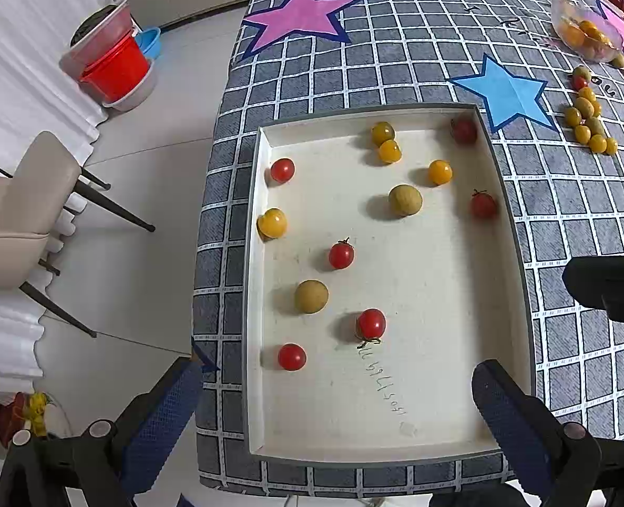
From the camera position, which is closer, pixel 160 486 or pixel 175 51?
pixel 160 486

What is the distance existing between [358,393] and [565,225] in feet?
0.788

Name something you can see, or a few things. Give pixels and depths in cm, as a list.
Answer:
- shallow cream tray (511,243): 21.6 cm
- grey checked tablecloth (437,44): 33.1 cm

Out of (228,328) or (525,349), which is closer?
(525,349)

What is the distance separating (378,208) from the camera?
27.5 centimetres

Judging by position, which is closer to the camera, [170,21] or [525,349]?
[525,349]

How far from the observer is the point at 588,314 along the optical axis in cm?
20.3

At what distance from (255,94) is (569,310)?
0.406 metres

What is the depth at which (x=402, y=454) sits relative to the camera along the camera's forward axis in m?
0.194

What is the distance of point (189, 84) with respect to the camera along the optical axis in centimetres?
127.1

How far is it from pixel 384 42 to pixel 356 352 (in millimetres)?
368

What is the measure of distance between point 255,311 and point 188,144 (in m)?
1.080

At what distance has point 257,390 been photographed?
9.50 inches

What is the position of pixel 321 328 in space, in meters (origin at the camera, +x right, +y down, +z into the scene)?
(0.007, 0.060, 0.252)

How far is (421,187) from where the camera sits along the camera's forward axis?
0.893 ft

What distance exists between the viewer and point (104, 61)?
3.358 feet

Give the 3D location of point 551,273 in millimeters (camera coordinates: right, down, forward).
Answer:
(205, 16, 224)

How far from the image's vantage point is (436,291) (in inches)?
9.49
